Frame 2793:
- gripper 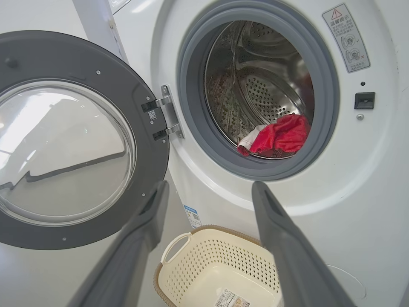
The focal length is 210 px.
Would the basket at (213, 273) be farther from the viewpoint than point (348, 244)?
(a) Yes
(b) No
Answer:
(a)
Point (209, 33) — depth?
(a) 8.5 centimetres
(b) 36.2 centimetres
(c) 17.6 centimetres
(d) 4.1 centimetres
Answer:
(b)
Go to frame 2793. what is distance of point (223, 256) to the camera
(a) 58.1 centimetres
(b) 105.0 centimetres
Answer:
(a)
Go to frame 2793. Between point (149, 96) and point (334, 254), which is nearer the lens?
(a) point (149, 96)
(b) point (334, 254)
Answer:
(b)
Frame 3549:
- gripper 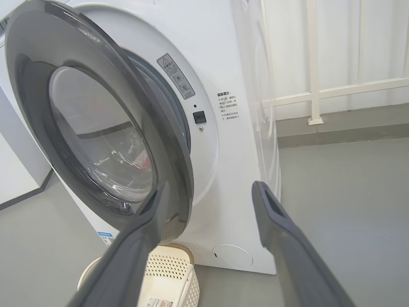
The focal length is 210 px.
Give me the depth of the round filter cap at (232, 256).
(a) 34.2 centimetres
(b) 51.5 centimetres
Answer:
(b)
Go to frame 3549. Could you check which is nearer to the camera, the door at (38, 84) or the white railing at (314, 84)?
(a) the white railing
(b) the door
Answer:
(b)
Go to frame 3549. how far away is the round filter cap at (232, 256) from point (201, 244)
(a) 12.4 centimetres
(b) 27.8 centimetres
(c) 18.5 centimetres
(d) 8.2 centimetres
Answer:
(d)
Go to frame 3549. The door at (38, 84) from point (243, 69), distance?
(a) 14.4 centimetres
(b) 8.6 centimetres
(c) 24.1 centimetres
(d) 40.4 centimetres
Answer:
(d)
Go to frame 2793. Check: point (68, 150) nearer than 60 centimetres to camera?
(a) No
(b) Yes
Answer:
(b)
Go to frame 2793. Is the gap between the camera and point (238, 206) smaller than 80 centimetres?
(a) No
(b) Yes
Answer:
(b)
